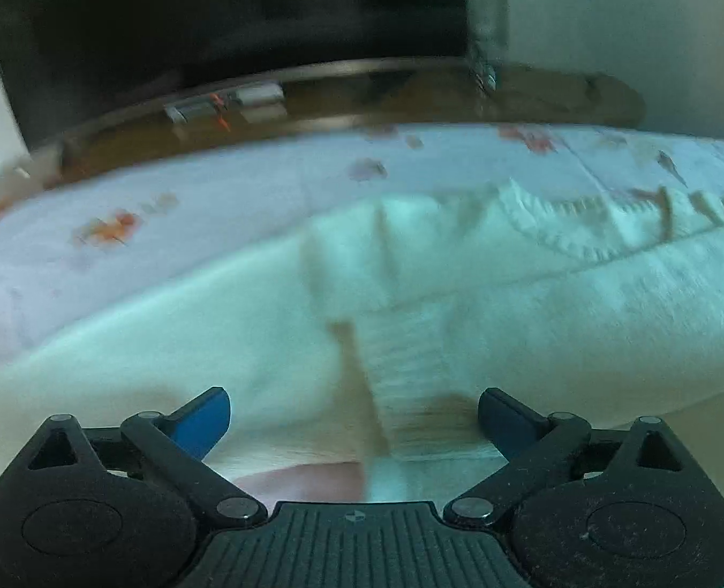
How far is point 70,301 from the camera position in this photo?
224 mm

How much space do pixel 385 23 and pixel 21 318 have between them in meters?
0.772

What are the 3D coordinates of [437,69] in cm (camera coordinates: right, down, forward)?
(17.5, -51.6, 80.3)

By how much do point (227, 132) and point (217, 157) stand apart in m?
0.479

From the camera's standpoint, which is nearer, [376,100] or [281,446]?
[281,446]

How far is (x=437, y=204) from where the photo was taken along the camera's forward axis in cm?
25.8

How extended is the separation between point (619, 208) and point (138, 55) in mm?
945

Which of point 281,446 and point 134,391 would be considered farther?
point 134,391

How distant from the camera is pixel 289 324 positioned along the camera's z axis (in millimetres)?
192

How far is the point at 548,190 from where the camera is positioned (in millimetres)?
272

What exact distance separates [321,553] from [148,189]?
37.6cm

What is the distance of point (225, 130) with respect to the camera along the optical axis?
783 mm

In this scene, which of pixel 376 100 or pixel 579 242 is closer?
pixel 579 242

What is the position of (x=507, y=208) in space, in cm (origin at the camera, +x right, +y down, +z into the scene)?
(9.5, -5.6, 24.4)

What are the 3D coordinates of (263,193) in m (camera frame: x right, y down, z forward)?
(-0.077, -0.079, 0.300)

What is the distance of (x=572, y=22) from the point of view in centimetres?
78.4

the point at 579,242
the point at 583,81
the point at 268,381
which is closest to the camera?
the point at 268,381

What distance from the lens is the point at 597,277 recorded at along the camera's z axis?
19.4cm

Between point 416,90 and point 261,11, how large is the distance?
363mm

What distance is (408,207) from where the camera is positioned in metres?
0.255

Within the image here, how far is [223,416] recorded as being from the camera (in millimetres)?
132

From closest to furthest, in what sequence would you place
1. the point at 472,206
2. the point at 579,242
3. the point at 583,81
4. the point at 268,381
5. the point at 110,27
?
the point at 268,381
the point at 579,242
the point at 472,206
the point at 110,27
the point at 583,81

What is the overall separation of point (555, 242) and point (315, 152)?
23.0 centimetres
